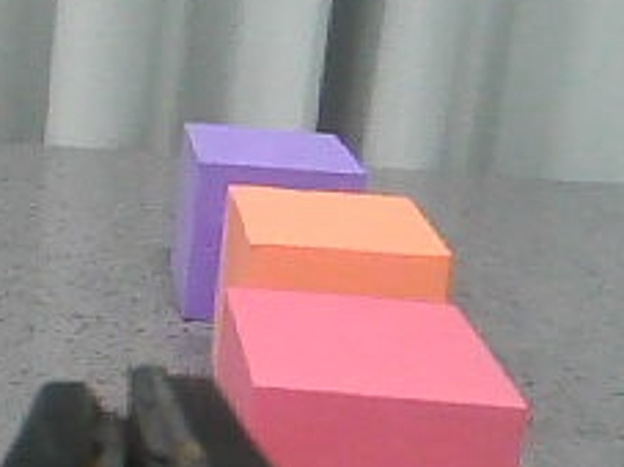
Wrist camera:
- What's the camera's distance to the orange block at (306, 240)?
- 0.388 meters
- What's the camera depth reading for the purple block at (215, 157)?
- 0.482 meters
